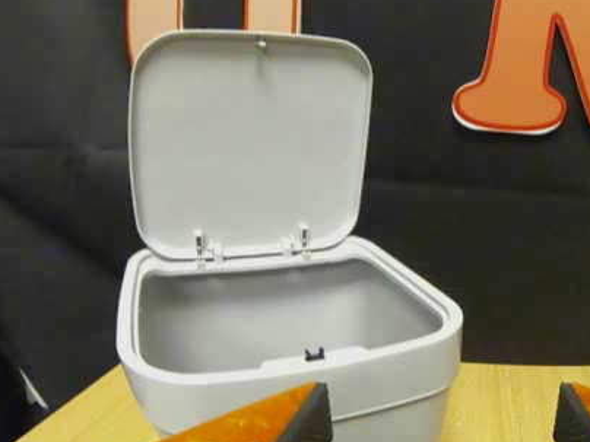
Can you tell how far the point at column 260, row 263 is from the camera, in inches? 16.8 inches
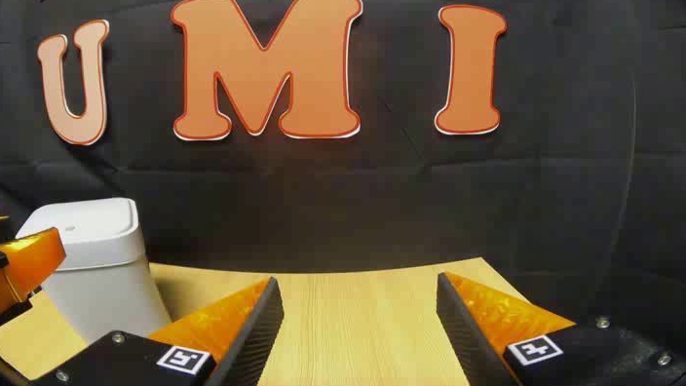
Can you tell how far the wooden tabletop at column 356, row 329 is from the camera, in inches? 19.3 inches
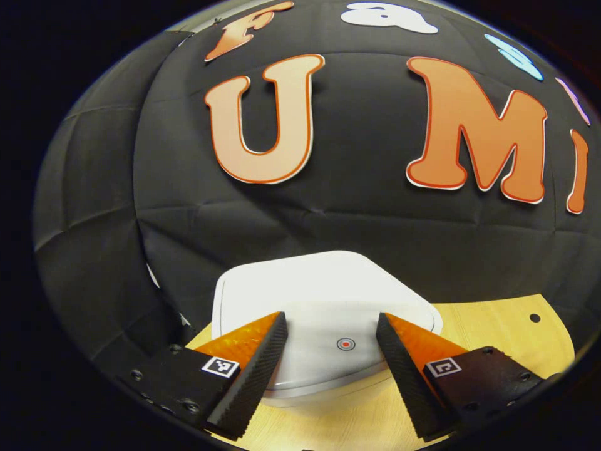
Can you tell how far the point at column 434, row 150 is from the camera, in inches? 12.5 inches
